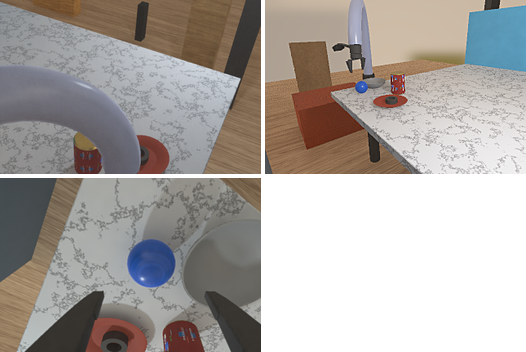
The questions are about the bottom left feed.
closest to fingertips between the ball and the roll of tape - The ball.
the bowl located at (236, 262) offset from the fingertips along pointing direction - 0.111 metres.
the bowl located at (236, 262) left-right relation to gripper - Right.
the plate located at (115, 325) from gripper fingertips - 0.222 metres.
